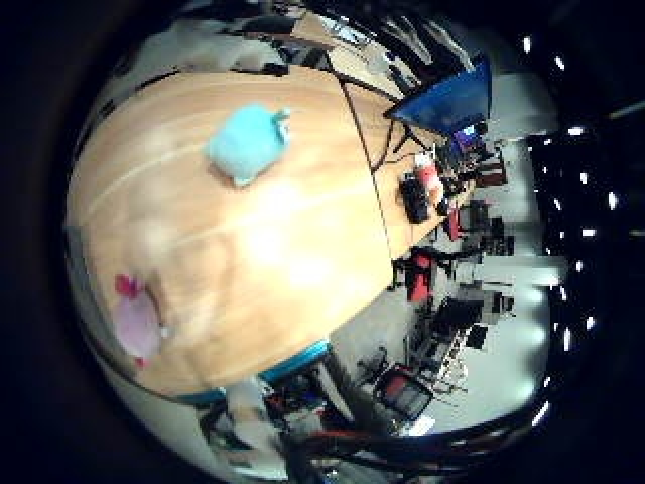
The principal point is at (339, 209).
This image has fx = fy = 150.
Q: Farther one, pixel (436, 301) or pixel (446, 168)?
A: pixel (436, 301)
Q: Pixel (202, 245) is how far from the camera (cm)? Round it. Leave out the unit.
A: 20
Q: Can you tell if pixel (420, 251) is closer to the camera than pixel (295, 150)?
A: No.
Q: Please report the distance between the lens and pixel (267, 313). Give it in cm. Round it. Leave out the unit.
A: 26
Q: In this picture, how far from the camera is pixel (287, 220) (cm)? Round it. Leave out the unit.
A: 30
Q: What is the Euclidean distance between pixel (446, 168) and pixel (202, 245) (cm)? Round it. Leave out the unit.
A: 147
